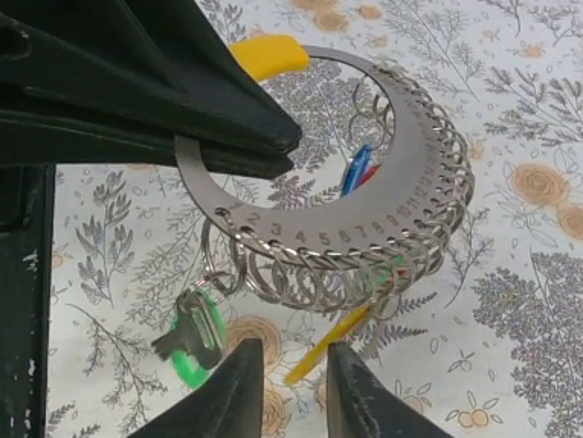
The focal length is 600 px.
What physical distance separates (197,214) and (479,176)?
20.0cm

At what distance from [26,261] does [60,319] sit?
0.169 feet

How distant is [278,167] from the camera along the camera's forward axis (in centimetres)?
18.1

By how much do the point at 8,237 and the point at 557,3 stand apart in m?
0.51

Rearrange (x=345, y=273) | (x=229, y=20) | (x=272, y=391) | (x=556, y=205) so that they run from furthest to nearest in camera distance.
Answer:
(x=229, y=20) > (x=556, y=205) > (x=272, y=391) > (x=345, y=273)

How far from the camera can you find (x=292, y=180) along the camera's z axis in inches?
16.64

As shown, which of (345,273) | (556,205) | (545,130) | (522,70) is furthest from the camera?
(522,70)

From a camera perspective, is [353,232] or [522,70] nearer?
[353,232]

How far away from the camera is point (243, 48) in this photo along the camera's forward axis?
0.22 m

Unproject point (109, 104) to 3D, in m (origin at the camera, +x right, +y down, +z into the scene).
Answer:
(-0.048, -0.030, 0.161)

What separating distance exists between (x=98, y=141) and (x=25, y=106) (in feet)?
0.07

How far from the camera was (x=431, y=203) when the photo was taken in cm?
18.7

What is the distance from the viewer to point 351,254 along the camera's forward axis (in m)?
0.16

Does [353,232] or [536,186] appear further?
[536,186]

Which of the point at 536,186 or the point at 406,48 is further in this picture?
the point at 406,48

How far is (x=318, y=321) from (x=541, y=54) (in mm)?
328

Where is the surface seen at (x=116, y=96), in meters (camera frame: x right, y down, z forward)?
(-0.046, -0.031, 0.160)

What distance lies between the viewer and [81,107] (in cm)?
16.7

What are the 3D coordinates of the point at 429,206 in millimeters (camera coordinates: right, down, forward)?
(43, -3, 186)

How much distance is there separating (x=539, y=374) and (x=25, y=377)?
0.29 m

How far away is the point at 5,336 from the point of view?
1.122ft

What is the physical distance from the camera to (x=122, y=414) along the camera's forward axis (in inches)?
12.31

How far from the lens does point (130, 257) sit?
0.38 meters
